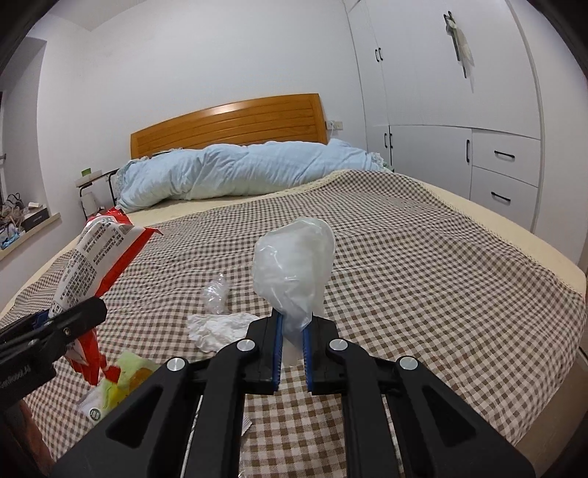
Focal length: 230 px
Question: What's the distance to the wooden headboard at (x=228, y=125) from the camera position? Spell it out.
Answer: One thousand six hundred eighty-one millimetres

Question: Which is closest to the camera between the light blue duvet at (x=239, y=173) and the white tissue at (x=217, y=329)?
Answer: The white tissue

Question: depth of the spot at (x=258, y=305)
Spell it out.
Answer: Two hundred ninety-two millimetres

